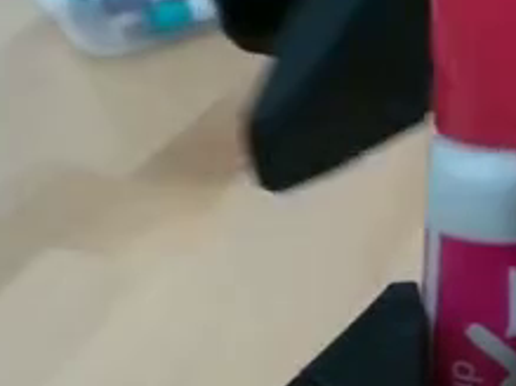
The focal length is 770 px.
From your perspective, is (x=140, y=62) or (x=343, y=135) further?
(x=140, y=62)

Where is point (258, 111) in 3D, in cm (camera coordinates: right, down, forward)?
(0.0, -1.0, 10.0)

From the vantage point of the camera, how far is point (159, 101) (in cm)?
44.0

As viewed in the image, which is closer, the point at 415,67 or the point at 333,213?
the point at 415,67

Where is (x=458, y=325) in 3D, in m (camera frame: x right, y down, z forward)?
(0.024, 0.016, 0.088)

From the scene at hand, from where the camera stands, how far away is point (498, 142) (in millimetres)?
82

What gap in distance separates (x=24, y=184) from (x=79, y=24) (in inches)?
5.09

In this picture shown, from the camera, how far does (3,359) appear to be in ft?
1.028

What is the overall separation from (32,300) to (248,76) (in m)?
0.190

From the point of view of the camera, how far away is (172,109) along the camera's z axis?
43.6 centimetres

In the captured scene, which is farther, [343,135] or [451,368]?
[343,135]

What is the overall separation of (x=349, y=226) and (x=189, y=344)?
0.312 ft

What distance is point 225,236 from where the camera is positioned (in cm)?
35.9

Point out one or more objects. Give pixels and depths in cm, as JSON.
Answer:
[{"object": "red cap", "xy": [512, 29], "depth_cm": 7.7}]

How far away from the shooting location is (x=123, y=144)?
413 millimetres

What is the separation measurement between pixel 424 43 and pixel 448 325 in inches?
2.52

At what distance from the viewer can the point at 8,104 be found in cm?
44.2

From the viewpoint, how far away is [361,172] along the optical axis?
389 mm
